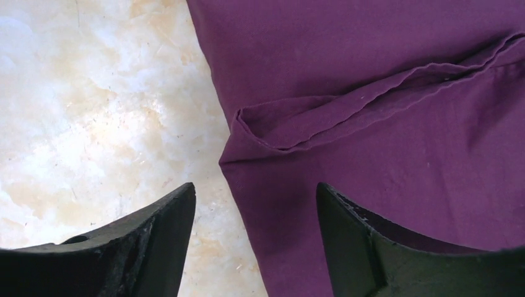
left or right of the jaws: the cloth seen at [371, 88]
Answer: right
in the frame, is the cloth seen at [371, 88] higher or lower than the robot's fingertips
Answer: higher
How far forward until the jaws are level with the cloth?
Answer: 42 millimetres
